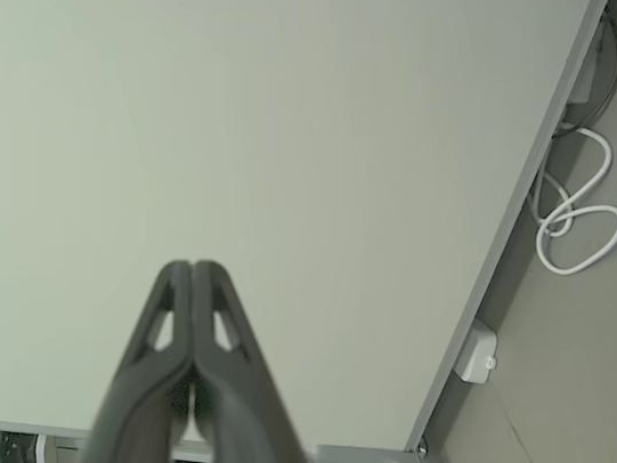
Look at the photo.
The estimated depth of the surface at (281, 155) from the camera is 73.8 cm.
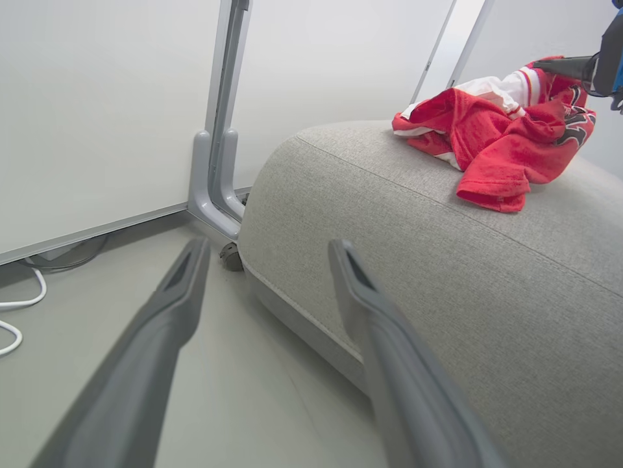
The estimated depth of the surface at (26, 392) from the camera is 36.5 cm.
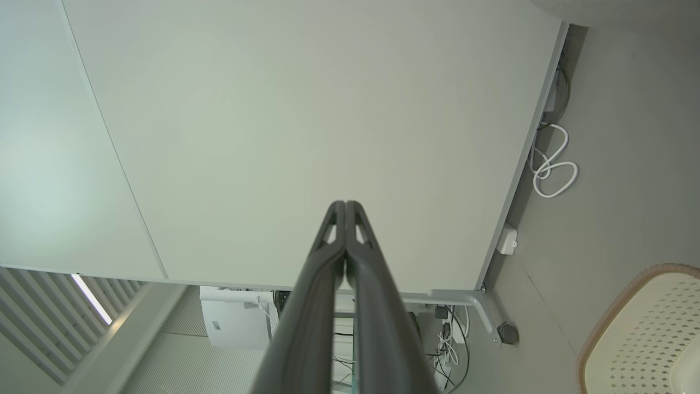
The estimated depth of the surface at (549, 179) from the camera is 70.5 cm.
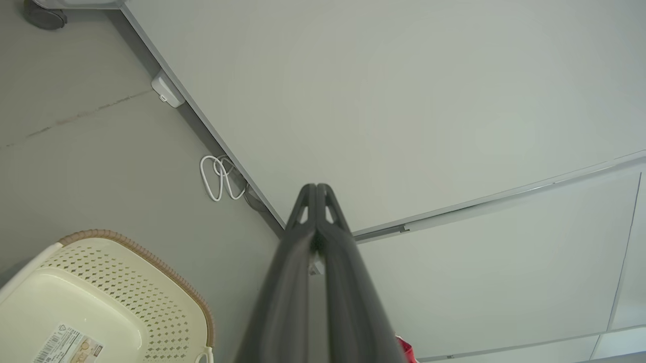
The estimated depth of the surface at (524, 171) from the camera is 74.7 cm.
